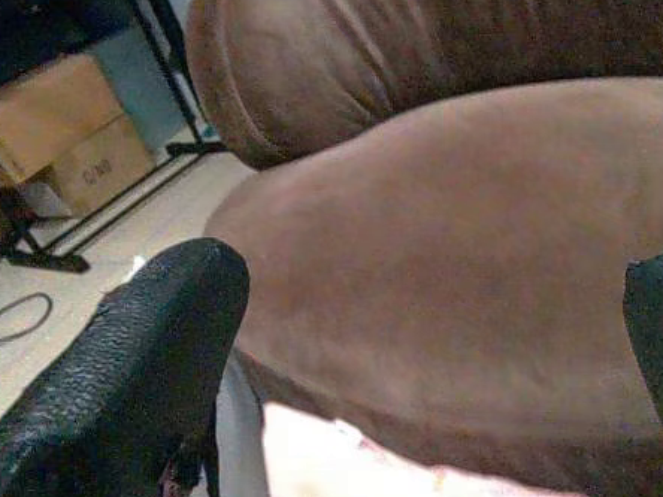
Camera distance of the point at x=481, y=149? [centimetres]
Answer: 59.5
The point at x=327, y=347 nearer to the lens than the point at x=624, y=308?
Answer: nope
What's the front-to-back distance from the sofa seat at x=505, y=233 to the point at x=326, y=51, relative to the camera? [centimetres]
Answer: 31.9
